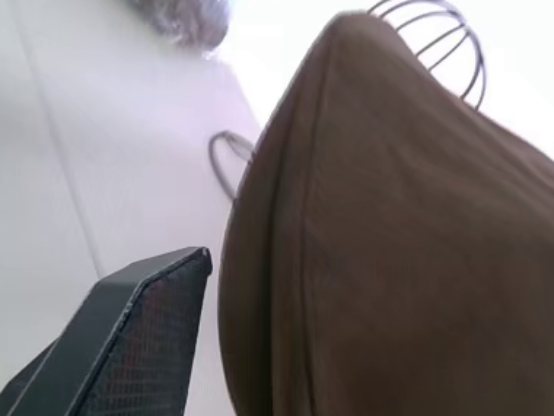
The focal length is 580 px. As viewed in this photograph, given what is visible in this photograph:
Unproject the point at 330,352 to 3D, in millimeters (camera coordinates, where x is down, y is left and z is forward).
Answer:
(26, -10, 103)

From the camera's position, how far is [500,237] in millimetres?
126

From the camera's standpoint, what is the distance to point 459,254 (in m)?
0.12

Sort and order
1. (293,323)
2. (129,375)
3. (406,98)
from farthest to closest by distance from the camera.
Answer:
(406,98) > (293,323) > (129,375)

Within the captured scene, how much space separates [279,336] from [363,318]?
0.058 ft

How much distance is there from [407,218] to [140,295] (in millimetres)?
64

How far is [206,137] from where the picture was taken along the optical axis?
0.69 metres

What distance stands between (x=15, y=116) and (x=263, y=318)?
1.233 feet

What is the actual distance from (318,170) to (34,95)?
400 mm

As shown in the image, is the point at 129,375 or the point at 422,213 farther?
the point at 422,213

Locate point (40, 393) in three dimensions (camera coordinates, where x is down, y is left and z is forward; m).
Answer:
(0.020, 0.025, 0.062)

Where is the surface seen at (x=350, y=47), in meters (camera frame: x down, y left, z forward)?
(-0.039, -0.018, 0.141)

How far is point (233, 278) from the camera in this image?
0.11 meters

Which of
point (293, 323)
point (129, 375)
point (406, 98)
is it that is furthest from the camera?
point (406, 98)

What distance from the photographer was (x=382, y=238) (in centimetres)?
11.7

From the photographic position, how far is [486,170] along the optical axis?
14.5 centimetres

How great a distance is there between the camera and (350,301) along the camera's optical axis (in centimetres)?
10.9

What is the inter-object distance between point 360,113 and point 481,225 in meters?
0.04

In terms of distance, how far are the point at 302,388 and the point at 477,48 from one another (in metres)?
0.72

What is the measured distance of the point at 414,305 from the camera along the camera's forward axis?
114 mm

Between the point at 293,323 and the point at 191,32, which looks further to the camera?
the point at 191,32

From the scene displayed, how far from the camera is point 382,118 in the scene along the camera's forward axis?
13.5cm

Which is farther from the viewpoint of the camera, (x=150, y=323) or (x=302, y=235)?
(x=302, y=235)
